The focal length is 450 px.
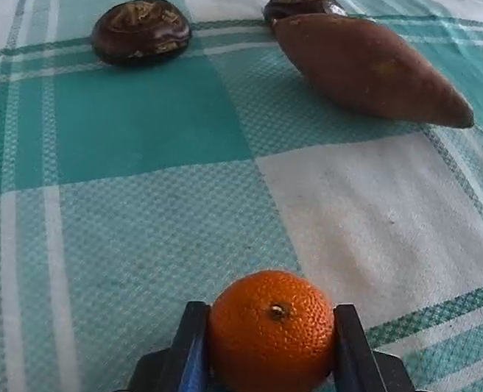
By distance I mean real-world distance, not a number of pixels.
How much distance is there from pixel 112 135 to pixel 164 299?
73mm

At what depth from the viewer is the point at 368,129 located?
18.9cm

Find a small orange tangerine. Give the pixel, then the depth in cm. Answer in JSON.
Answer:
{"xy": [271, 344], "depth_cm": 10.0}

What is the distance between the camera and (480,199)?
169 millimetres

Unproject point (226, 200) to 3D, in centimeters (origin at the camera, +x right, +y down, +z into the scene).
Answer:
(-0.5, 0.2, 15.8)

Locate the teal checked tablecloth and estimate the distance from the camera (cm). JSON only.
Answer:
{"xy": [141, 126], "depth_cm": 17.7}

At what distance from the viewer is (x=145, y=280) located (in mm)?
136

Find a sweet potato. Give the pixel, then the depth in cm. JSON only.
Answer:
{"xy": [370, 68], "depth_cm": 17.4}

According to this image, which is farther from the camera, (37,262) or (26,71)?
(26,71)

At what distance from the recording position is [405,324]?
0.132 meters

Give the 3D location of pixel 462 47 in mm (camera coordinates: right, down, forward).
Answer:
(137, -94, 250)

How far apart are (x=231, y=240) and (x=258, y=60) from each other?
10.2cm

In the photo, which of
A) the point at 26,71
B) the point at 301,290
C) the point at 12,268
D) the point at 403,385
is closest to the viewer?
the point at 403,385

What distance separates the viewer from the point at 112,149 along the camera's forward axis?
168mm

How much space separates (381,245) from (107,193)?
0.318 feet

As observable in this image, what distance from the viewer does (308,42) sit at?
182 millimetres

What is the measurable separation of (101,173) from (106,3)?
13.3cm

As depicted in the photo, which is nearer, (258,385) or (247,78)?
(258,385)

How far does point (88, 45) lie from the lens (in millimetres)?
211

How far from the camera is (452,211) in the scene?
0.163 meters
